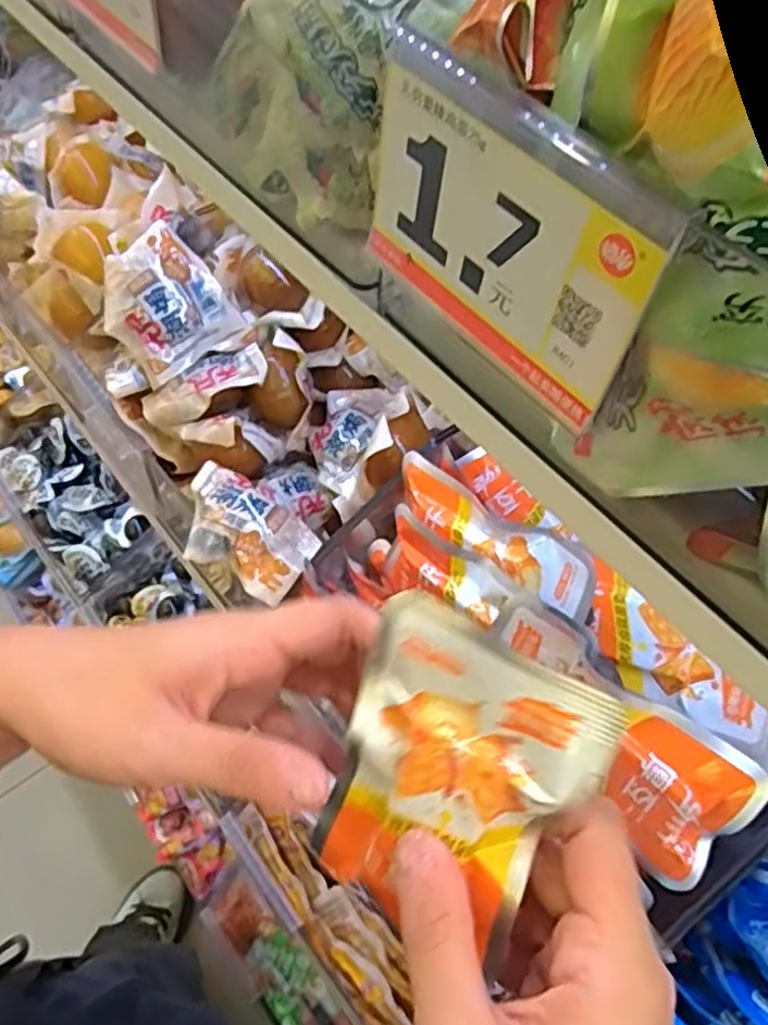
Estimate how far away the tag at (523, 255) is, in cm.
19.0
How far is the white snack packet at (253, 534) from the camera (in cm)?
36.6
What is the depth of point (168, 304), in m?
0.40
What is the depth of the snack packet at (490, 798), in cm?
21.1
